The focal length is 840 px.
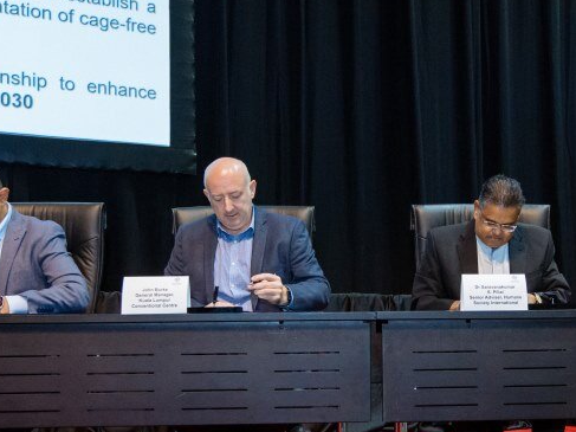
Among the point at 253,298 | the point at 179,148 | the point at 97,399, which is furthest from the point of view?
the point at 179,148

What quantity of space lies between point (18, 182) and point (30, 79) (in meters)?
0.47

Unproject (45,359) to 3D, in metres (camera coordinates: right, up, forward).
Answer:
(-0.63, -0.38, 2.23)

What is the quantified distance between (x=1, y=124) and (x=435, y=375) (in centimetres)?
244

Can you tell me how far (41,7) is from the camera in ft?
12.9

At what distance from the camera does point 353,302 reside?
4.17 m

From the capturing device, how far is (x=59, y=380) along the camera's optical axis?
2233 mm

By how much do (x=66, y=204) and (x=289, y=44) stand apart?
167 cm

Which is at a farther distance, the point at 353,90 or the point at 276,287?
the point at 353,90

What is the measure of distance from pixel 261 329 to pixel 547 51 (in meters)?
3.13

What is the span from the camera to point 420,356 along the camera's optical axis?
2245 millimetres

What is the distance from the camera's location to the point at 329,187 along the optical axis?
445 cm

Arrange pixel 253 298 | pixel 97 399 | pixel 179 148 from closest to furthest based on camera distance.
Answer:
pixel 97 399 → pixel 253 298 → pixel 179 148

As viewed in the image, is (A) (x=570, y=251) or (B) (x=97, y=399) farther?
(A) (x=570, y=251)

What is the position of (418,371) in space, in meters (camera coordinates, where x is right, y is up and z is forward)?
(0.35, -0.42, 2.24)

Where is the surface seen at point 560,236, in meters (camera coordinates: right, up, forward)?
(1.49, -0.11, 4.56)

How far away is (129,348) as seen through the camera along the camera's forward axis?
7.37ft

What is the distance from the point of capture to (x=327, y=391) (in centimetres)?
223

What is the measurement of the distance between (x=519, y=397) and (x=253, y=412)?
0.72 m

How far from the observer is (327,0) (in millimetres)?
4502

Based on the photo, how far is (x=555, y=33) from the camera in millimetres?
4664

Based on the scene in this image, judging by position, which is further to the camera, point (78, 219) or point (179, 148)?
point (179, 148)

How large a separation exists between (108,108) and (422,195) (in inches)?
63.9
